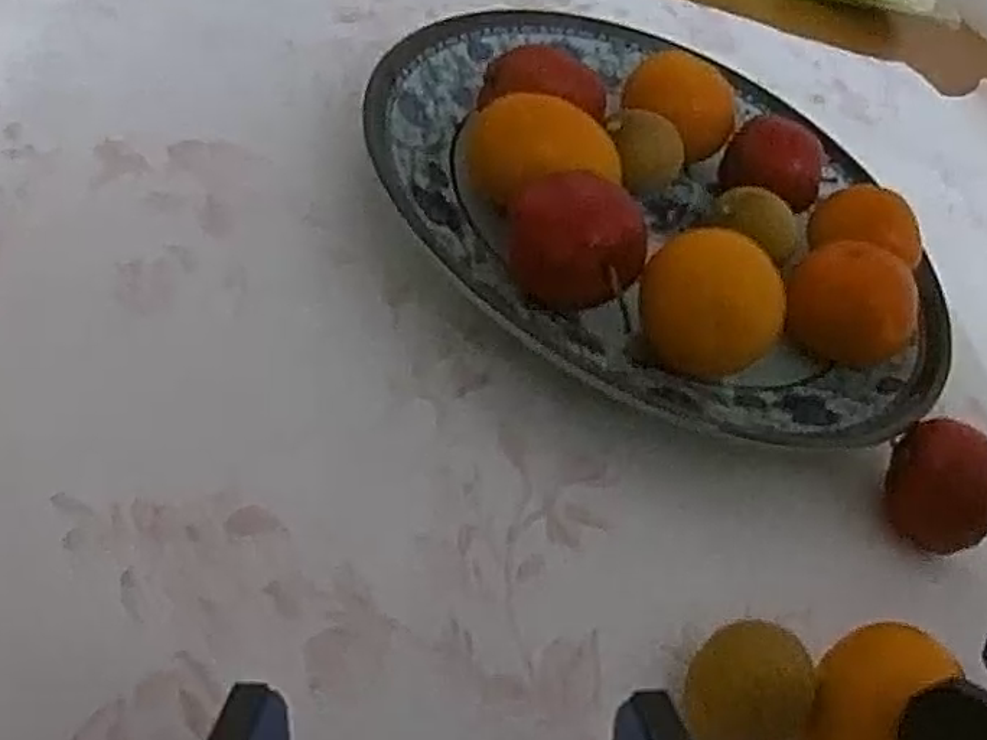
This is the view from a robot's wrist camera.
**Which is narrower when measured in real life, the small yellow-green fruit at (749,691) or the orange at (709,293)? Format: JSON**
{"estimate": "small yellow-green fruit"}

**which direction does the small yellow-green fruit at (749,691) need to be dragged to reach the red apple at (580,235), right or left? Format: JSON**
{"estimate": "left"}

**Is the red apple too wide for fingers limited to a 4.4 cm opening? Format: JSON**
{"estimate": false}

